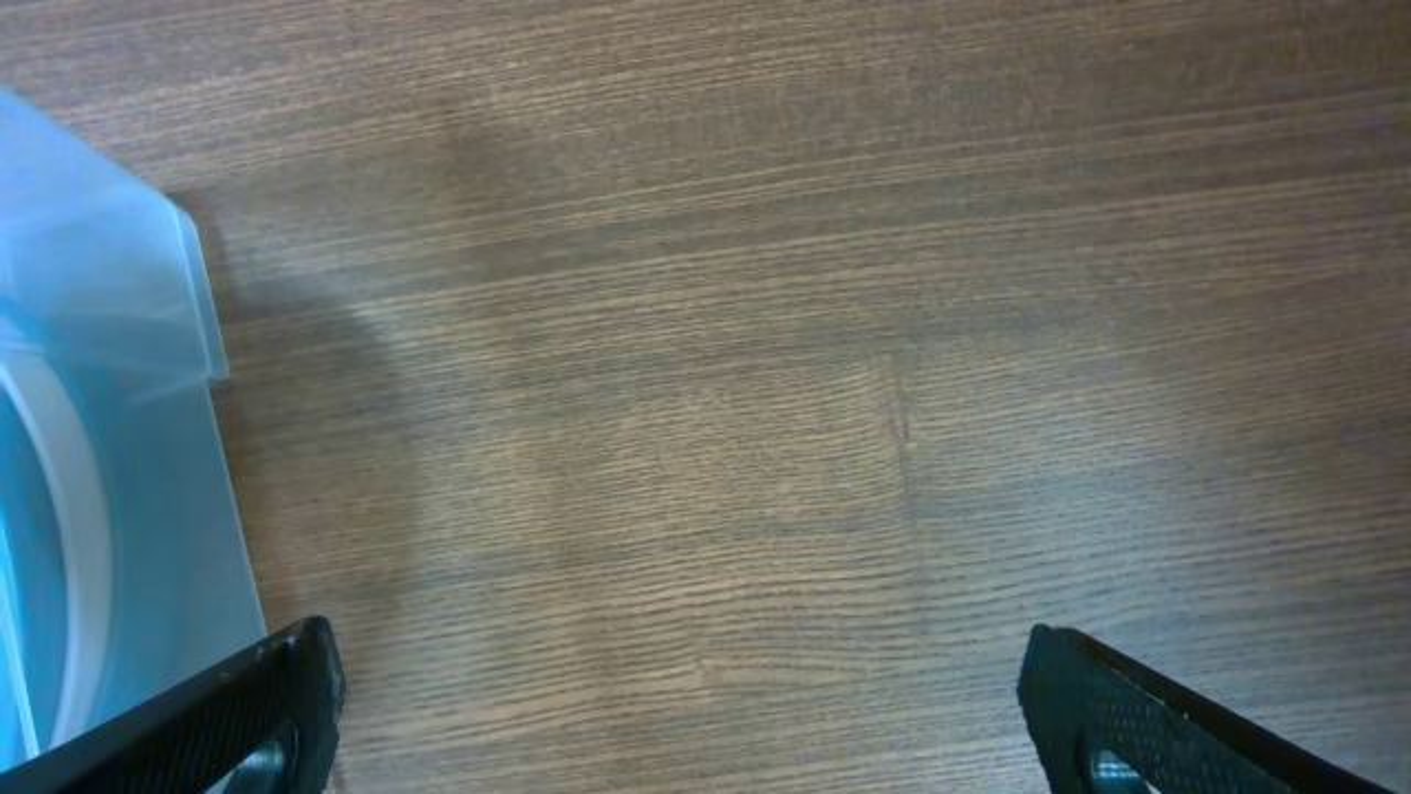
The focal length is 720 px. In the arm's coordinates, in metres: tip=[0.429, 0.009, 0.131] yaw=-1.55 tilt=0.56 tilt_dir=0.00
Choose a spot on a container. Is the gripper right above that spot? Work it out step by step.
Container: at (128, 603)
Where the gripper would land: (694, 557)
Offset right in the image: about -0.141 m
Offset up in the image: about -0.007 m
Image right, in the arm's axes = (cos(yaw), sin(yaw)) = (cos(-1.55), sin(-1.55)) = (0.021, -1.000)
Image up, in the arm's axes = (-sin(yaw), cos(yaw)) = (1.000, 0.021)
Move = offset right * image right + offset up * image up = -0.141 * (0.021, -1.000) + (-0.007) * (1.000, 0.021) = (-0.010, 0.141) m
New position = tip + move = (0.429, 0.009) + (-0.010, 0.141) = (0.419, 0.150) m
Length of the move = sqrt((-0.010)^2 + 0.141^2) = 0.141 m
Lined up (within 0.02 m)? 0.141 >= 0.02, so no
